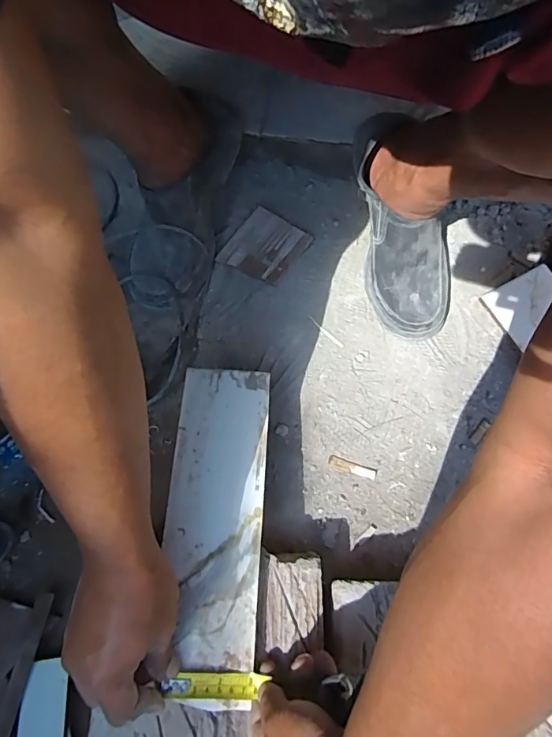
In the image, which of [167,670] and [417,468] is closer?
[167,670]

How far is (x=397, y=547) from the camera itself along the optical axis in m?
0.51

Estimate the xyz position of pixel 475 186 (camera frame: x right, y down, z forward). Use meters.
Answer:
(0.181, -0.165, 0.425)

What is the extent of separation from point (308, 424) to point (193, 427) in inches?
5.68

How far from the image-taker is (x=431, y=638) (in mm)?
213

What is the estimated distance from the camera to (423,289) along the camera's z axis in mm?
573

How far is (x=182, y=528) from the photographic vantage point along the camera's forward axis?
0.44 meters

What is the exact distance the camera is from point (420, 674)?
0.22 m

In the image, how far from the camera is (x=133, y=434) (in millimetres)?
312

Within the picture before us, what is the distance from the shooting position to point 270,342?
58.1 cm

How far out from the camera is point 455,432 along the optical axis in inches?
21.79

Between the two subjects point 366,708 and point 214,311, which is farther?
point 214,311

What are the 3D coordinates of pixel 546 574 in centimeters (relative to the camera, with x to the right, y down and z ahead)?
(10.5, 8.0, 18.2)

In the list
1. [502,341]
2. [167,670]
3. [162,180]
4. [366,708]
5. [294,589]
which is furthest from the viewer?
[502,341]

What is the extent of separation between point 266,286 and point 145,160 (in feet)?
0.66

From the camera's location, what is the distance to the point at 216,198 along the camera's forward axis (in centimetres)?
59.7

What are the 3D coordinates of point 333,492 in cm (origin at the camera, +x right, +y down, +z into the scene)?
(6.5, 14.1, 53.3)

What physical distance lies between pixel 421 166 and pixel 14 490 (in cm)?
52.7

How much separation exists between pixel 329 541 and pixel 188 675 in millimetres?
191

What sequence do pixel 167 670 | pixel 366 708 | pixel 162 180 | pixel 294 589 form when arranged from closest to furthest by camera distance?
pixel 366 708
pixel 167 670
pixel 294 589
pixel 162 180

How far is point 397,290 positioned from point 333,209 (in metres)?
0.16

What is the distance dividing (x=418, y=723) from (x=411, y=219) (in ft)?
1.49
